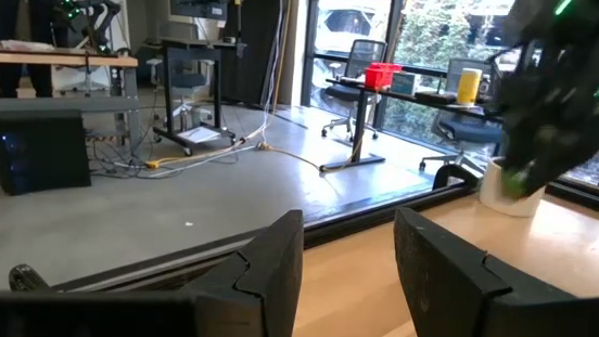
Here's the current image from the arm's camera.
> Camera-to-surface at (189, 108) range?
Maybe 11.4 feet.
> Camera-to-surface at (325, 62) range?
Maybe 15.2 feet.
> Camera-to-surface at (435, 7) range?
Maybe 11.4 feet.
